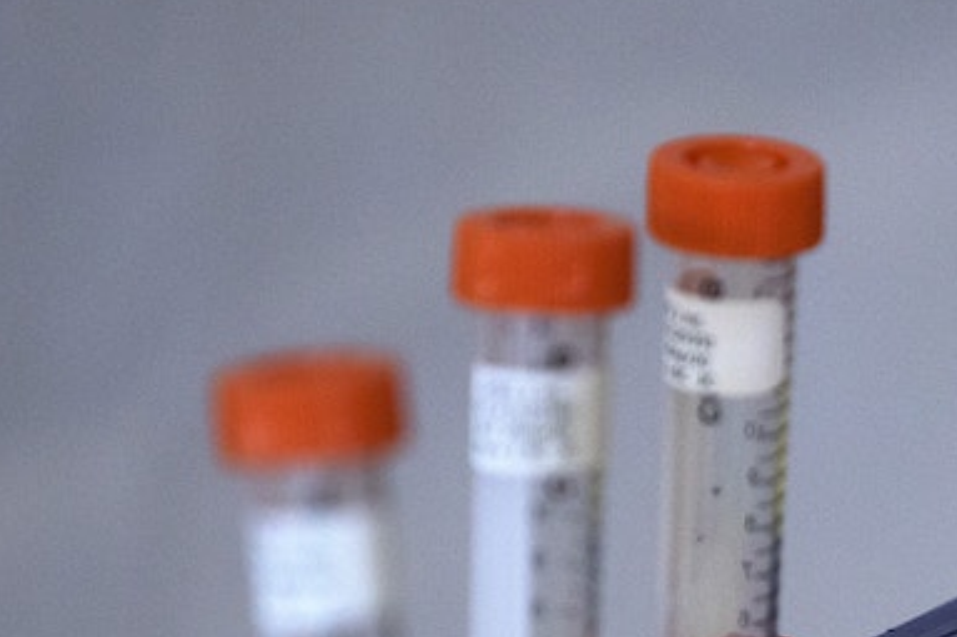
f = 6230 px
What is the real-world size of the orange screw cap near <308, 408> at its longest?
2.1 centimeters.
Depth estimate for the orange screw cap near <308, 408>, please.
67.8 centimeters.
